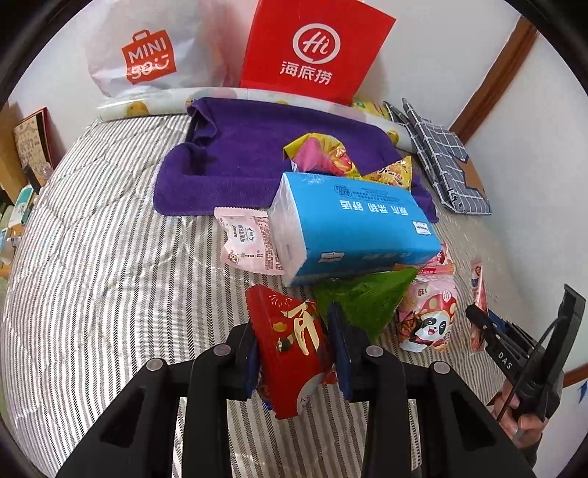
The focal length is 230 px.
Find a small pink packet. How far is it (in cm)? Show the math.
Position in the image: (250, 239)
Opposite edges: (223, 246), (271, 238)
Size in pixels = √((271 - 223)² + (246 - 238)²) = 49 px
Physical size ≈ 4.2 cm
Distance = focal length · physical size / size in pixels = 230 · 4.2 / 49 = 19.7 cm
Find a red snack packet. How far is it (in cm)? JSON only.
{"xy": [290, 368], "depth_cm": 7.8}
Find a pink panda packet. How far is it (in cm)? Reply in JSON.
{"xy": [428, 316], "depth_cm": 16.4}
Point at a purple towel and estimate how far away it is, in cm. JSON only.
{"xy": [239, 158], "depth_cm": 25.9}
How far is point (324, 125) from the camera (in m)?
0.36
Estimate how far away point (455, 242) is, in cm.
32.1
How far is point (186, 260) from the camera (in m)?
0.18
